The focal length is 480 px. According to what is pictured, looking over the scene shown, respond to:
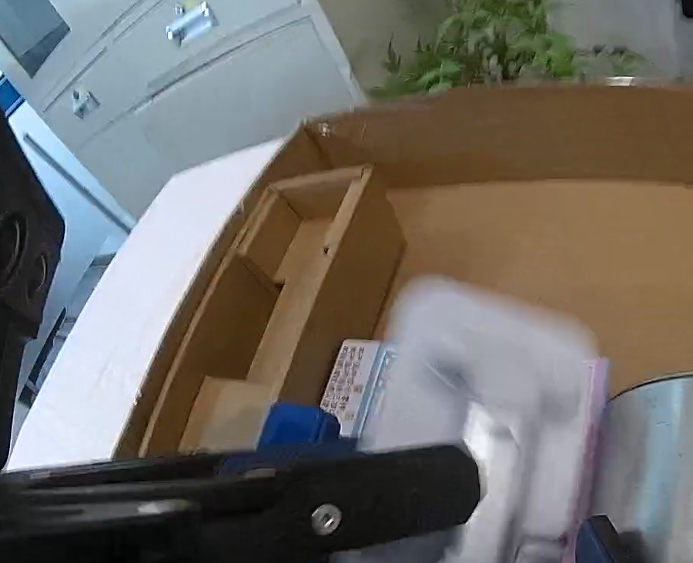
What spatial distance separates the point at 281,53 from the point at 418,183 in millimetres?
424

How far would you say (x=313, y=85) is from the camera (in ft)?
2.159

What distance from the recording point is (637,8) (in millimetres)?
621

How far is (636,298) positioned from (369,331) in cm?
14.9

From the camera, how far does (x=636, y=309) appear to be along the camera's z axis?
0.677ft

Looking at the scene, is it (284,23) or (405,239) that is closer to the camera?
(405,239)

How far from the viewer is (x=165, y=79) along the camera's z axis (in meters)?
0.763

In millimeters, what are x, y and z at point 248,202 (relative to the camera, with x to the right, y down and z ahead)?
(-66, -54, 309)

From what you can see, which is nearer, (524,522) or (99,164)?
(524,522)

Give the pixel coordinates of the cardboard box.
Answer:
(602,121)

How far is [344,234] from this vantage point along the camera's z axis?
0.855 ft

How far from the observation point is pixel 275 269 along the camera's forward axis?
0.999ft

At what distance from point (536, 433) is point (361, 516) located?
6.3 centimetres

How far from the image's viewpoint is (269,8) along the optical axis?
57.4 cm

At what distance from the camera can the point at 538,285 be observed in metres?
0.243

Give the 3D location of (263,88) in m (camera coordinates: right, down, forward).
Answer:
(-0.141, -0.308, 0.700)

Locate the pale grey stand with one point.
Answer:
[487,452]

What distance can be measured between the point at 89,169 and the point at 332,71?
835 mm

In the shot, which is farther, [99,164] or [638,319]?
[99,164]
